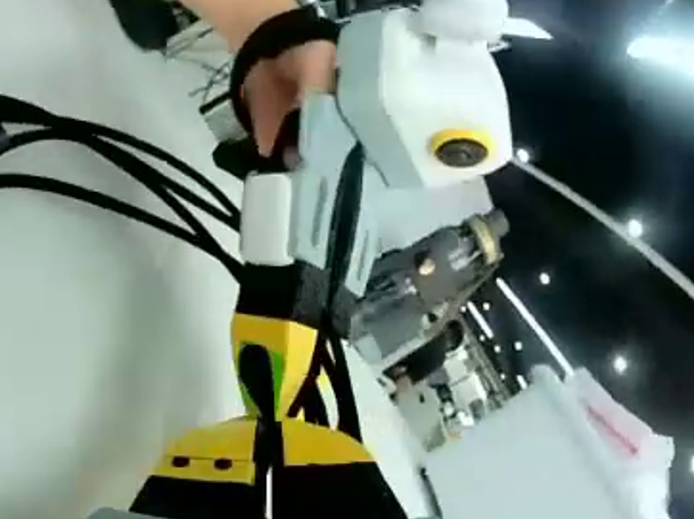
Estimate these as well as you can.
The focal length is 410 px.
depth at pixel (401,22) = 145 mm.
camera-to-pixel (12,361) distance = 73 mm.
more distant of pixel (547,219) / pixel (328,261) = Pixel (547,219).
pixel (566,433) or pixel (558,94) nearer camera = Pixel (566,433).
